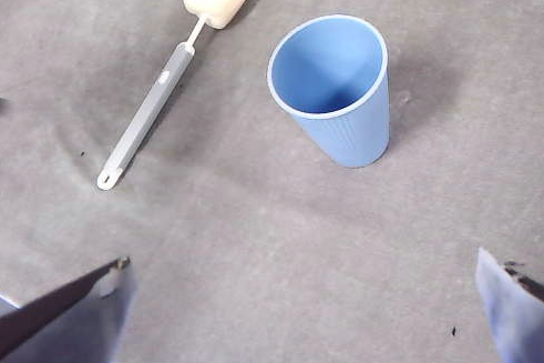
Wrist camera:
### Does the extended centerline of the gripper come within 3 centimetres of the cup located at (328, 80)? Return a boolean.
true

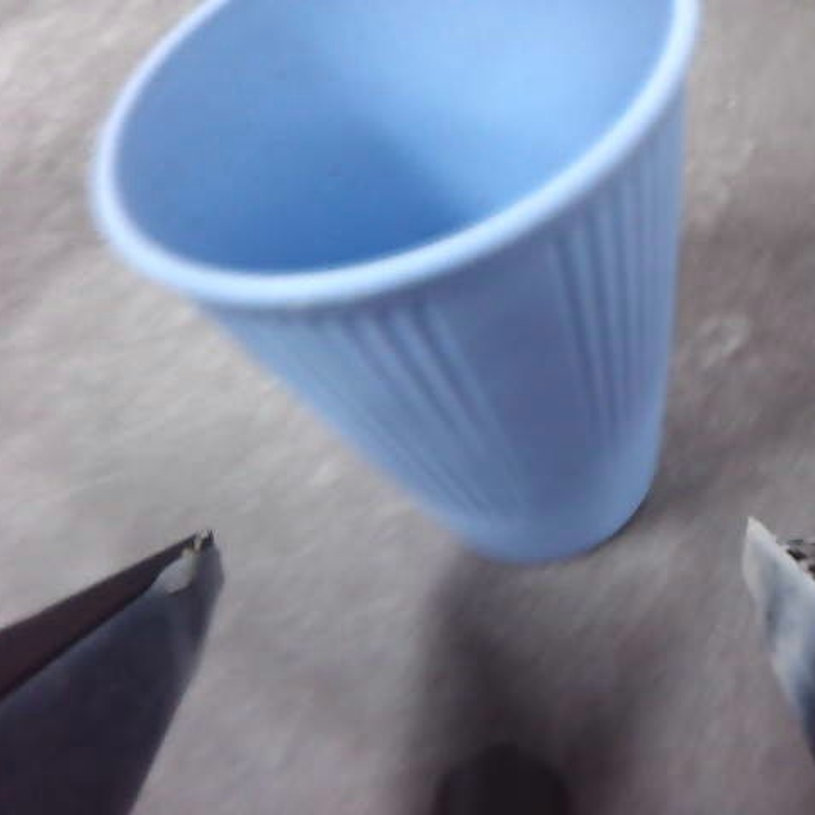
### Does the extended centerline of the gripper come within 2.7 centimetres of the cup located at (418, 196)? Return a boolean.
false

